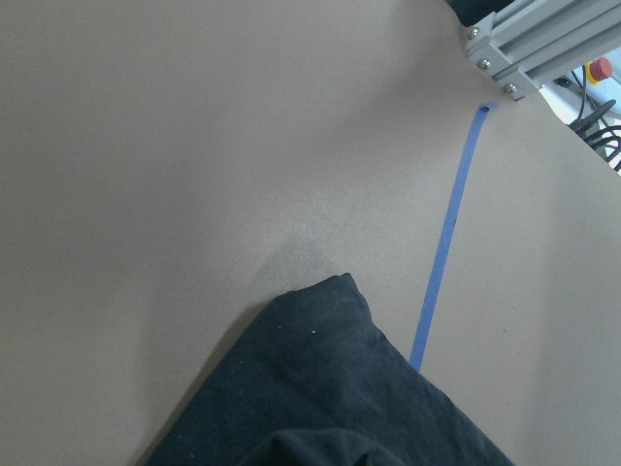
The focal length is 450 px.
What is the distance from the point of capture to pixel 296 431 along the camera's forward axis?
0.727 feet

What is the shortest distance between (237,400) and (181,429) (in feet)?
0.089

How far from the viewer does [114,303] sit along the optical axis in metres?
0.205

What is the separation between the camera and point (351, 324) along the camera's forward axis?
0.841ft

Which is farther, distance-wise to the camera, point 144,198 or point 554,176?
point 554,176

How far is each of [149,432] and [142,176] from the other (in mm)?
119

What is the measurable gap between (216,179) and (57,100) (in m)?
0.081

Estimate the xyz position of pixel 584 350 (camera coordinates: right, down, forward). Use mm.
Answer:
(227, 96, 373)

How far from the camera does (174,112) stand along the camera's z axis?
0.236 m

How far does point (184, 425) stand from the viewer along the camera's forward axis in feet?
0.668

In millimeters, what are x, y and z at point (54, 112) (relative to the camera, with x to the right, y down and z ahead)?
(-118, -57, 207)

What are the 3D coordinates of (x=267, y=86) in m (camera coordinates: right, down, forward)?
(-0.026, -0.088, 0.266)

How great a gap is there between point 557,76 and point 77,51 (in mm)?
327

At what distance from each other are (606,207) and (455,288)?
0.745ft

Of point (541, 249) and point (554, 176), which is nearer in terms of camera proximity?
point (541, 249)

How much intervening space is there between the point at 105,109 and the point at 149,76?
0.099ft

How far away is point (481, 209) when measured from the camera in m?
0.342

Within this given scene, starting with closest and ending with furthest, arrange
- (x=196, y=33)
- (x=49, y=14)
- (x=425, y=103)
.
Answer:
(x=49, y=14)
(x=196, y=33)
(x=425, y=103)

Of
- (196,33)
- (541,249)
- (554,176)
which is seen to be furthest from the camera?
(554,176)

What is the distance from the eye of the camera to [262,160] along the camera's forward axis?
25.6 centimetres

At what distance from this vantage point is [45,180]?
0.657ft

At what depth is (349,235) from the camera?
276 millimetres

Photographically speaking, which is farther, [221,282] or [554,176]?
[554,176]
